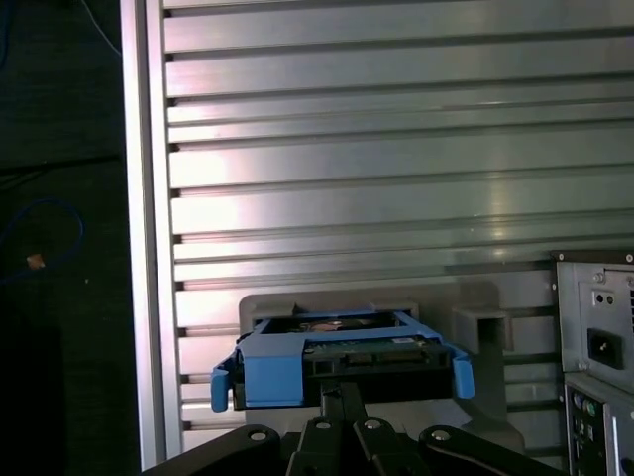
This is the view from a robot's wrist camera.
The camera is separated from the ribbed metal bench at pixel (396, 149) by 337 mm.
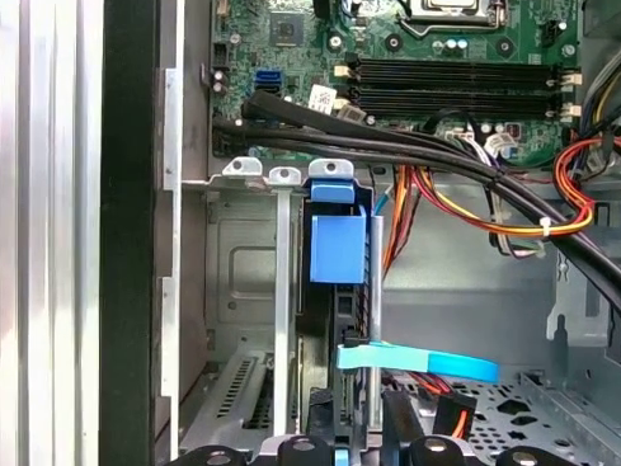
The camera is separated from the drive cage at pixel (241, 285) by 354 mm.
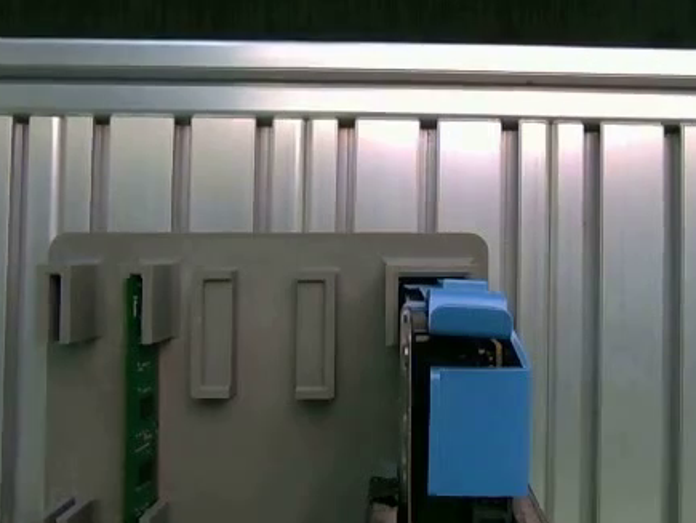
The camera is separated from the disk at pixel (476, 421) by 119 mm.
